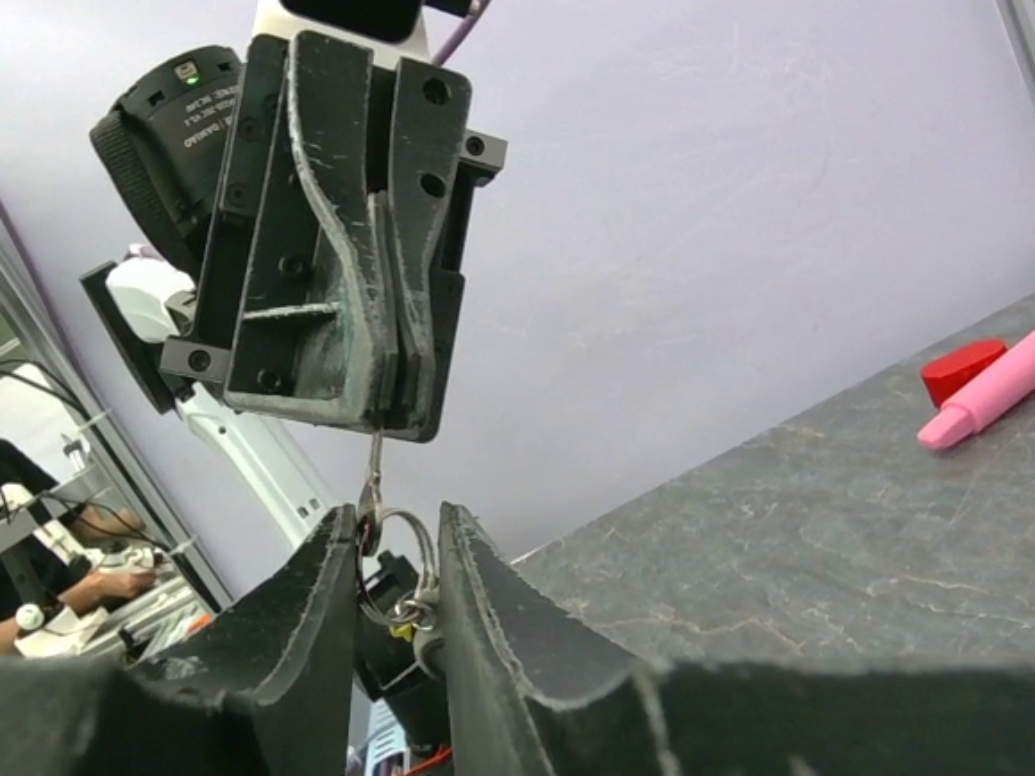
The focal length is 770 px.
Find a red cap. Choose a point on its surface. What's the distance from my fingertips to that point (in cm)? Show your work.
Where the fingertips would meet: pixel (399, 519), depth ≈ 14.9 cm
Red cap: pixel (959, 365), depth ≈ 62.4 cm
Forward = object depth - fingertip depth = 62.4 - 14.9 = 47.5 cm
Right of the fingertips ≈ 45.2 cm
Down from the fingertips ≈ -7.0 cm
Straight-line distance = sqrt(forward^2 + right^2 + down^2) = sqrt(47.5^2 + 45.2^2 + (-7.0)^2) = 65.9 cm
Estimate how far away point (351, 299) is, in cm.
15.7
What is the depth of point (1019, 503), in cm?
49.7
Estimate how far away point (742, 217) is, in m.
0.797
